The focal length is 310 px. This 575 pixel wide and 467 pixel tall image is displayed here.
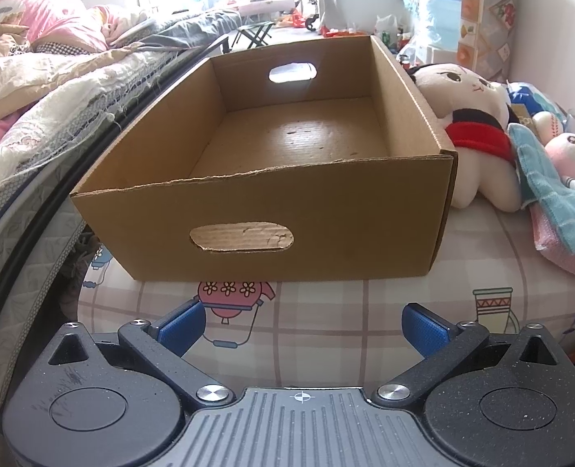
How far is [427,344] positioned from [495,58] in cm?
104.9

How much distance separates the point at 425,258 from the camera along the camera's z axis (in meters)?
0.21

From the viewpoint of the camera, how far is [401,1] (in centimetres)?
181.9

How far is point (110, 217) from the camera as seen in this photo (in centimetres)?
20.8

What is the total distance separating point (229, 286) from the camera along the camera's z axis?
0.26 metres

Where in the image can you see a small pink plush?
(571, 159)

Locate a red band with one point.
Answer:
(466, 127)

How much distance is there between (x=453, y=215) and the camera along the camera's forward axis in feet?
0.87

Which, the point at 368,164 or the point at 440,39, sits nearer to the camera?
the point at 368,164

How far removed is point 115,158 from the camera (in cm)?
24.8

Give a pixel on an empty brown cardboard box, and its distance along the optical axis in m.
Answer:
(286, 184), 0.172 m

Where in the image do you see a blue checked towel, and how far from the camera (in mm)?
(564, 192), 197 mm

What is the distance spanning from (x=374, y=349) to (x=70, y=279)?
78.6 cm

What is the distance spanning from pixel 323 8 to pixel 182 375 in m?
2.82

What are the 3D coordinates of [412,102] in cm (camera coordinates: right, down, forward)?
(9.6, -10.1, 20.7)

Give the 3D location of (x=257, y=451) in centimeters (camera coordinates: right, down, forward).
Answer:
(-0.6, 3.8, 4.4)

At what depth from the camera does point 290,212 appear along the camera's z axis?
0.616ft

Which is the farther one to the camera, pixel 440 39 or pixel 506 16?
pixel 440 39

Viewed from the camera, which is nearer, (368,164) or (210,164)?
(368,164)

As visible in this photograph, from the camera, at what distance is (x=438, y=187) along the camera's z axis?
163 millimetres

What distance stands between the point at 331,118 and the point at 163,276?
1.051 feet
